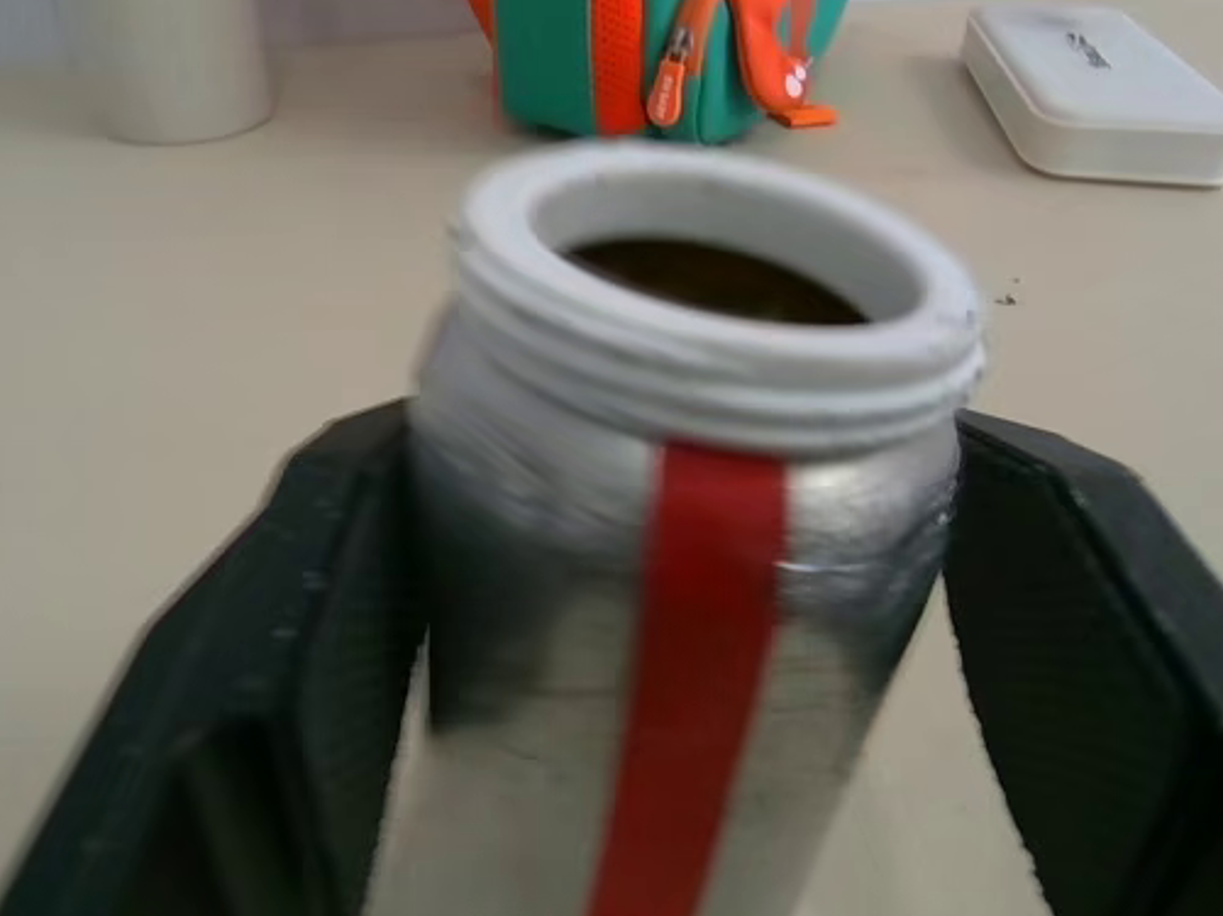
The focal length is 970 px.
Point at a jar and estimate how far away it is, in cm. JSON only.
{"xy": [689, 587], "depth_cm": 6.5}
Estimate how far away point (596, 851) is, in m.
0.079
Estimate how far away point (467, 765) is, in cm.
8.2
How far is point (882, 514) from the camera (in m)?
0.066
